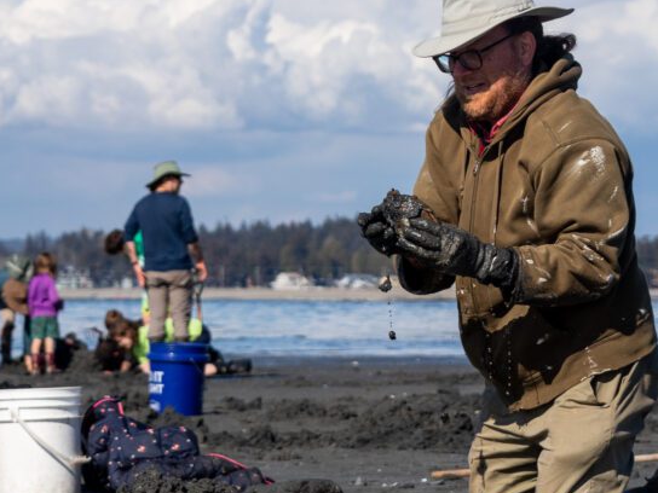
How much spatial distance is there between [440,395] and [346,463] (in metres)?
3.59

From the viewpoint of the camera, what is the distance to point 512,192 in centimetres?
611

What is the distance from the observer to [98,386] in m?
17.3

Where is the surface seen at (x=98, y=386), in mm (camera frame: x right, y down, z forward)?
(-2313, 1403, 17294)

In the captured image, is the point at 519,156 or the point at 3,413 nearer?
the point at 519,156

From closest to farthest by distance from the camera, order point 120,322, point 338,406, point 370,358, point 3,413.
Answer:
point 3,413
point 338,406
point 120,322
point 370,358

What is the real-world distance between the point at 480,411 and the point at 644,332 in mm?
780

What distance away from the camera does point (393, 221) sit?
5.81 metres

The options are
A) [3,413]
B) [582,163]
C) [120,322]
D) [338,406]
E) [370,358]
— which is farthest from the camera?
[370,358]

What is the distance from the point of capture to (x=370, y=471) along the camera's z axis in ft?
33.3

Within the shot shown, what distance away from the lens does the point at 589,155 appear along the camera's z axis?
19.3 ft

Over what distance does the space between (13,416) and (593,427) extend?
3813 mm

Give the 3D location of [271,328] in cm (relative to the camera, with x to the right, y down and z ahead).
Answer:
(-138, 196, 4141)

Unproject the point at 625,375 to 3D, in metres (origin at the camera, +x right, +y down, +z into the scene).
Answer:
(1.04, 0.45, 6.10)

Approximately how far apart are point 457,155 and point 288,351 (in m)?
21.7

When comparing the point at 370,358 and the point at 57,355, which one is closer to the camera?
the point at 57,355

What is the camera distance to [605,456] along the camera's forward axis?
607 centimetres

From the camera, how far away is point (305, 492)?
671cm

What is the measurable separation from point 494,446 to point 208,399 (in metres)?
9.82

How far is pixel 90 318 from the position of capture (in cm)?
5134

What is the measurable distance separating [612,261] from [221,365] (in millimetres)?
14616

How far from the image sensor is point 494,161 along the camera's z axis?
620 centimetres

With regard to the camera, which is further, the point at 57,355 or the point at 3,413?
the point at 57,355
